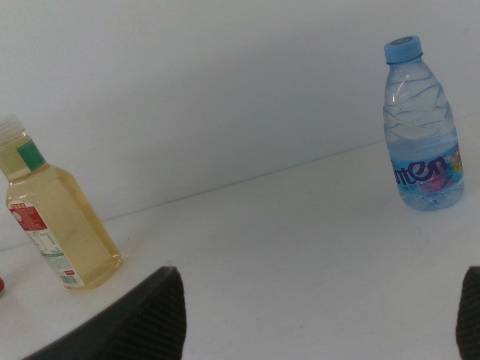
**Question:** Quick check: width of the bottle at 421,136 (millimeters)? Return JSON.
**Answer:** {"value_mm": 60}

**Question:** Measure longest side of the bottle at 421,136. [millimeters] Return JSON.
**Answer:** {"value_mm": 163}

**Question:** Give me the range from the camera to the bottle at 421,136. [millimeters] Return JSON.
**Answer:** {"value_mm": 403}

